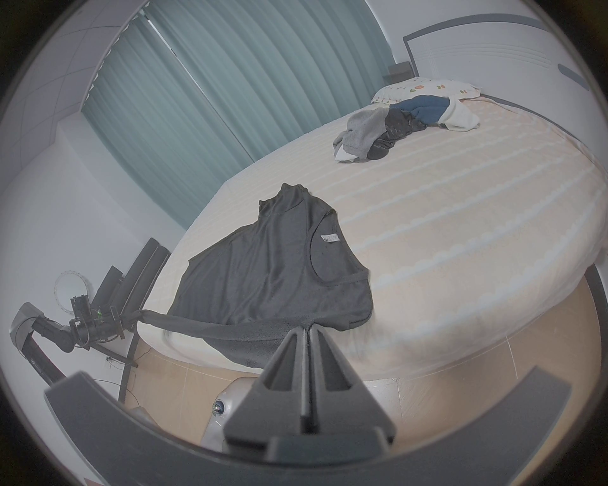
Depth of the point at [209, 248] from the viewer?
1. 1.920 m
2. 0.566 m
3. 1.043 m
=> 2. 0.566 m
Along the viewing direction, how far away is the point at [278, 279]?
1. 0.561 m
2. 0.302 m
3. 1.043 m
4. 0.163 m
=> 2. 0.302 m
How far is the point at [185, 192] from where the picture was taken?
1. 2.881 m
2. 1.855 m
=> 2. 1.855 m
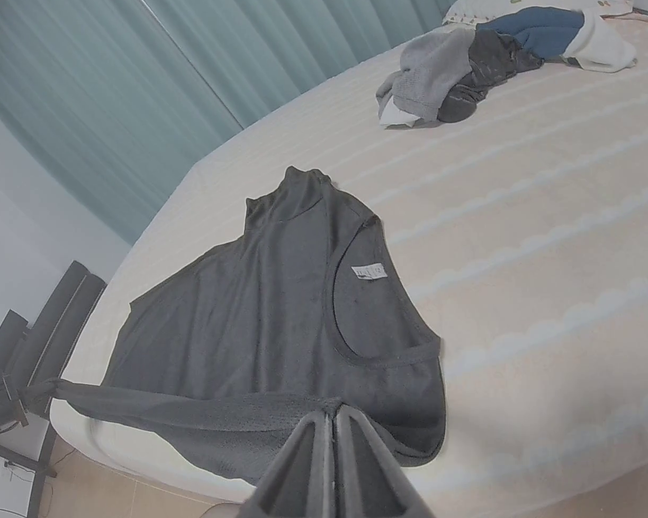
Depth of the point at [259, 75] from the viewer?
1. 1.375 m
2. 2.321 m
=> 1. 1.375 m
Along the viewing direction, how far away is the point at [174, 47]?
1. 0.650 m
2. 1.234 m
=> 2. 1.234 m
How far is the point at [131, 206] from where the picture was taken?
1. 2.047 m
2. 0.508 m
3. 1.020 m
=> 1. 2.047 m
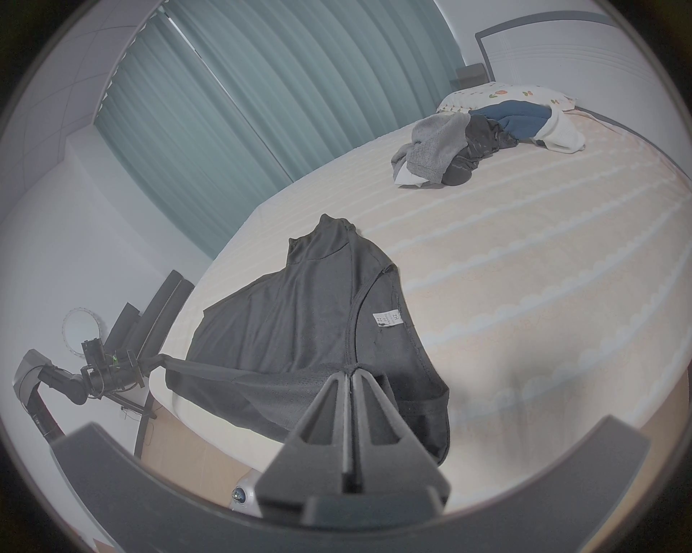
Depth of the point at [398, 346] from the viewer?
1. 0.060 m
2. 0.105 m
3. 0.184 m
=> 3. 0.184 m
Along the viewing direction, how far away is the point at [316, 228]?
1. 0.285 m
2. 0.180 m
3. 0.451 m
=> 3. 0.451 m
How far is the point at [322, 320] from where the picture was taken?
1. 0.258 m
2. 0.081 m
3. 0.145 m
=> 1. 0.258 m
